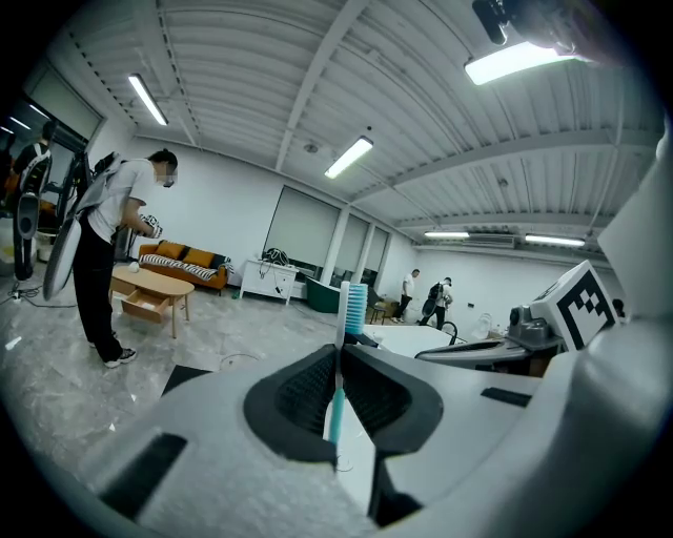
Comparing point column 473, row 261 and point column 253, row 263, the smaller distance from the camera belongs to point column 253, row 263.
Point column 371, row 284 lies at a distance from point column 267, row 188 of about 3.87 metres.
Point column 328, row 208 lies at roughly 3.96 metres from the camera.
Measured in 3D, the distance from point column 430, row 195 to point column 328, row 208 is 2.41 metres.
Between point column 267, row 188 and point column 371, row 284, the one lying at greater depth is point column 371, row 284.
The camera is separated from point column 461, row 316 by 3.70 metres.
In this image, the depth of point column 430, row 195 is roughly 2.70 metres.
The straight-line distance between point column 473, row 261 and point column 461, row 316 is 1.64 metres.
